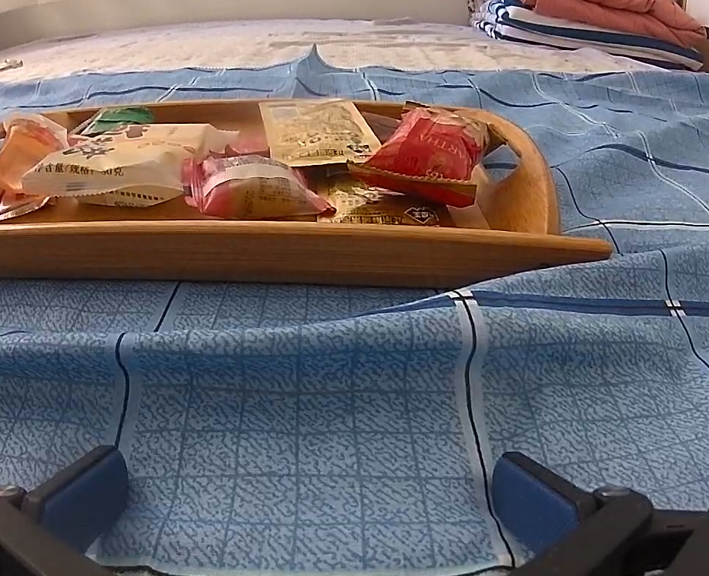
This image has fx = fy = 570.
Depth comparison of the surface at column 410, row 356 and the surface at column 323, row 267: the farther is the surface at column 323, row 267.
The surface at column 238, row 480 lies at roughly 5.6 inches from the camera.
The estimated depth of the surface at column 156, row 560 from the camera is 4.6 inches.
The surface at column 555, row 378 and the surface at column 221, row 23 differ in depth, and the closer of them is the surface at column 555, row 378.
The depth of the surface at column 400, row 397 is 6.8 inches.
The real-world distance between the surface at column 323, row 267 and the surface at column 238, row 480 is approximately 4.2 inches.
